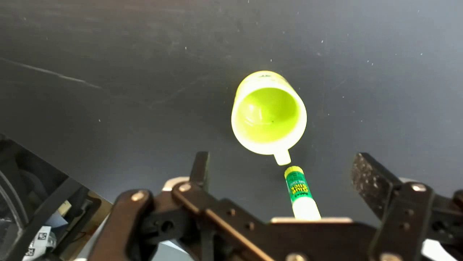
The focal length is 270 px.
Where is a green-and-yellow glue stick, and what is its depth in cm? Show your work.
Pixel: (300, 186)
Endpoints: (290, 198), (310, 190)
Size in pixels = √((310 − 290)² + (198 − 190)²) = 22 px
Physical size ≈ 2.9 cm
Distance from the camera = focal length × physical size / size in pixels = 270 × 2.9 / 22 = 35.6 cm
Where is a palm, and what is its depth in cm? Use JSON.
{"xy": [318, 235], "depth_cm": 8.9}
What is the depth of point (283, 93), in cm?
37.8
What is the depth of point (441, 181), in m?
0.430
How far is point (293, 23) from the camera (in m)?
0.351
